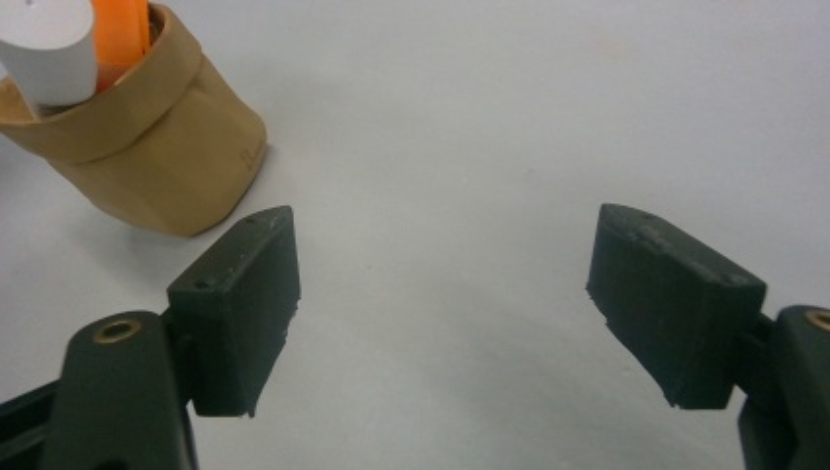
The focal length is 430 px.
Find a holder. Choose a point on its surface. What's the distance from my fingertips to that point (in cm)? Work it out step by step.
Where the fingertips would meet: at (448, 259), depth ~ 11.2 cm
Holder: at (157, 147), depth ~ 16.5 cm
Forward = object depth - fingertip depth = 16.5 - 11.2 = 5.3 cm
Right of the fingertips ~ -10.9 cm
Down from the fingertips ~ -4.0 cm
Total distance = sqrt(forward**2 + right**2 + down**2) = sqrt(5.3**2 + (-10.9)**2 + (-4.0)**2) = 12.8 cm
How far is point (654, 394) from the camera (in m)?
0.132
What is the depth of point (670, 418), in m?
0.127
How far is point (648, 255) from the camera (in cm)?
8.0
